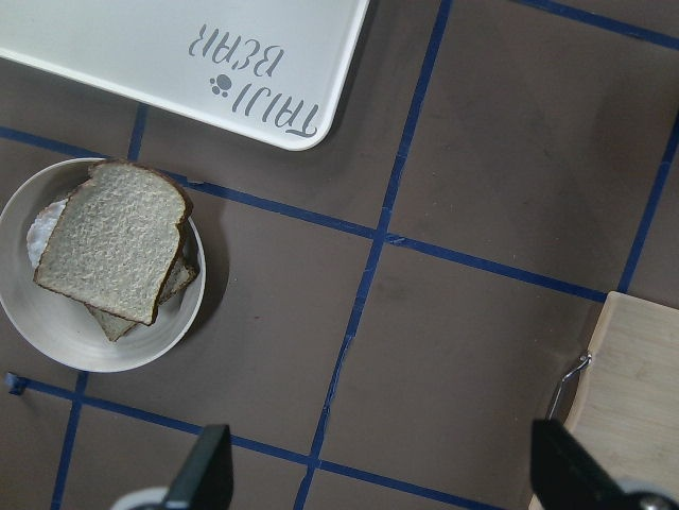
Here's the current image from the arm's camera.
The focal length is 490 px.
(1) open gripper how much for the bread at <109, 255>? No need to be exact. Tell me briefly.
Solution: The bread at <109, 255> is roughly 4 inches across.
